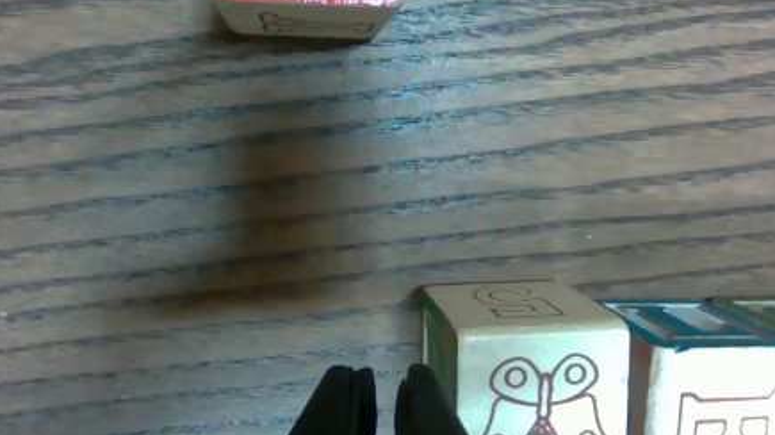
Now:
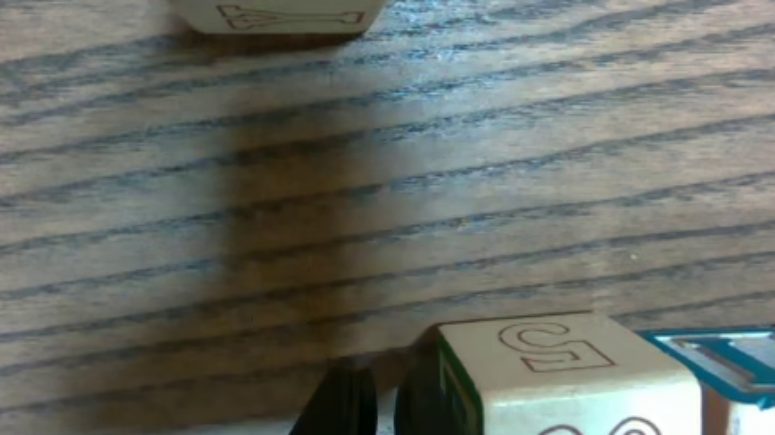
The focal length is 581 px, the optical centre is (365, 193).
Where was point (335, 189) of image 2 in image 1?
[342, 169]
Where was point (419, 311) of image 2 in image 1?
[408, 274]
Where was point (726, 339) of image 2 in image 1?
[661, 307]
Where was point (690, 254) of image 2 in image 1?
[636, 236]
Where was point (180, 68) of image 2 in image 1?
[218, 61]
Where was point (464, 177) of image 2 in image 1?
[450, 163]
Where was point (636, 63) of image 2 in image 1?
[596, 74]
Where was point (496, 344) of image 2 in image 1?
[470, 300]
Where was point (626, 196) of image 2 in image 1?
[584, 185]
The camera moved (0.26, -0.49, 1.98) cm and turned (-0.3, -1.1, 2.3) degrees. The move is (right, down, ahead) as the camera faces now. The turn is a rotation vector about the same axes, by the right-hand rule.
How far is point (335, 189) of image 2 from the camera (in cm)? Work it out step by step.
Match in image 1: (342, 169)
Lens distortion: small
With the camera's turn undone = (342, 169) rotated by (0.3, 1.1, -2.3) degrees = (352, 167)
Parallax in y = 167 - 189 = -22 px
Pixels from centre = 167 - 193 = -26 px
Depth = (focal length × move down - pixels from centre × move ahead) / parallax = (581 × (-0.49) - (-26) × 1.98) / (-22) = (-284.69 - (-51.48)) / (-22) = -233.21 / (-22) = 10.6 cm
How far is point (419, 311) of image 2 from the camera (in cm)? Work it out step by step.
Match in image 1: (408, 274)
Lens distortion: small
With the camera's turn undone = (408, 274) rotated by (0.3, 1.1, -2.3) degrees = (422, 269)
Parallax in y = 269 - 311 = -42 px
Pixels from centre = 269 - 193 = 76 px
Depth = (focal length × move down - pixels from centre × move ahead) / parallax = (581 × (-0.49) - 76 × 1.98) / (-42) = (-284.69 - 150.48) / (-42) = -435.17 / (-42) = 10.4 cm
